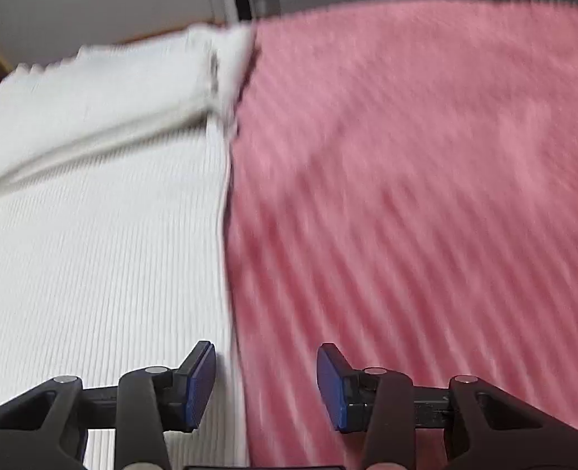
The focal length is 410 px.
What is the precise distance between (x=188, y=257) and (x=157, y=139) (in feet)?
0.363

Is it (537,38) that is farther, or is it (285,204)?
(537,38)

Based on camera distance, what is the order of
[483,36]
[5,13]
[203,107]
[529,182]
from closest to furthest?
1. [529,182]
2. [203,107]
3. [483,36]
4. [5,13]

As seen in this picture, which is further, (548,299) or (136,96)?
(136,96)

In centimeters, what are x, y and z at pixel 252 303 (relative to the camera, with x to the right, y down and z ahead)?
(-1.6, 3.1, 18.7)

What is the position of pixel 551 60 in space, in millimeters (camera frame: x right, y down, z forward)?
(267, -178, 333)

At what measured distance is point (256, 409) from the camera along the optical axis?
0.156m

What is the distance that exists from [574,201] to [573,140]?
0.260ft

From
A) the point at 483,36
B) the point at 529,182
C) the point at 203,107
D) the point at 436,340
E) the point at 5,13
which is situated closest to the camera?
the point at 436,340

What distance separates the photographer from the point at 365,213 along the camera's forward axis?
8.29 inches

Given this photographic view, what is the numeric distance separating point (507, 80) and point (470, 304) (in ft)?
0.758

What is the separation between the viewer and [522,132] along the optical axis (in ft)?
0.826

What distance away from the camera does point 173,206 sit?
0.718 feet

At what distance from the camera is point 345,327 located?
0.175 metres

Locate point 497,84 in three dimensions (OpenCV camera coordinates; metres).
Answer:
(0.172, -0.125, 0.297)

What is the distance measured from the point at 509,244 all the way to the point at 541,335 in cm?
5.0

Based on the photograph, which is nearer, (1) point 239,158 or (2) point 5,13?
(1) point 239,158

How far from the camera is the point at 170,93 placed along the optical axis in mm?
289

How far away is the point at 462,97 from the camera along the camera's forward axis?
284 mm

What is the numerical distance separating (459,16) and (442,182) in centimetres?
29.3

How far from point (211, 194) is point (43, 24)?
1.761m

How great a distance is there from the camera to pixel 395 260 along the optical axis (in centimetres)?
19.2

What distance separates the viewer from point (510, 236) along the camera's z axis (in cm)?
19.3
